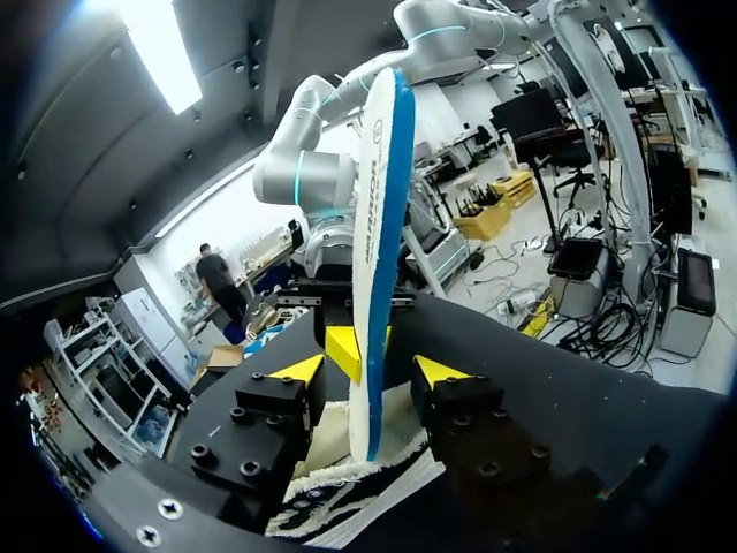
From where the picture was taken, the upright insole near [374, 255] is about 9.1 centimeters away.
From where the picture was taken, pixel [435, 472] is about 13.5 centimeters away.
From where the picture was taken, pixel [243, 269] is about 424.3 centimeters away.
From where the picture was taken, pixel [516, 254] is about 158.8 centimeters away.
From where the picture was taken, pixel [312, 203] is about 34.5 centimeters away.
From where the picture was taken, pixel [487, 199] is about 205.7 centimeters away.
